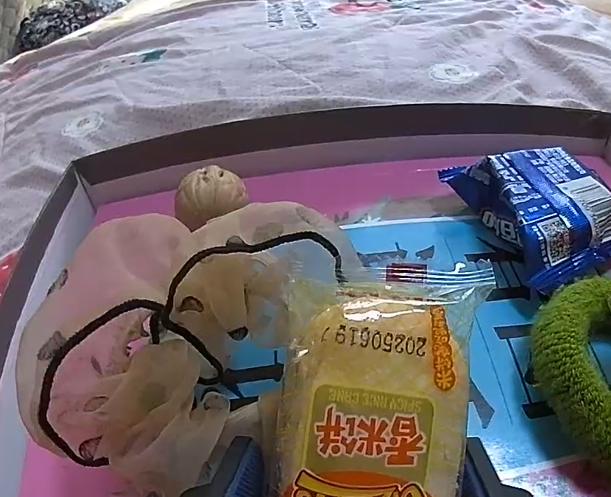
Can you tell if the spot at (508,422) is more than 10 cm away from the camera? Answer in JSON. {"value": true}
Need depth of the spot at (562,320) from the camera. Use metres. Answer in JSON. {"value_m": 0.126}
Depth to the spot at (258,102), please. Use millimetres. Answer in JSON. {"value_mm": 274}
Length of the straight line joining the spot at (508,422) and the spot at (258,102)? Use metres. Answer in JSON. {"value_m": 0.229}
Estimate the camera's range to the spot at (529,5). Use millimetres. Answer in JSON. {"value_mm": 529}
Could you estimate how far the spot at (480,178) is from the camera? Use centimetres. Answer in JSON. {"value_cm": 18.5}
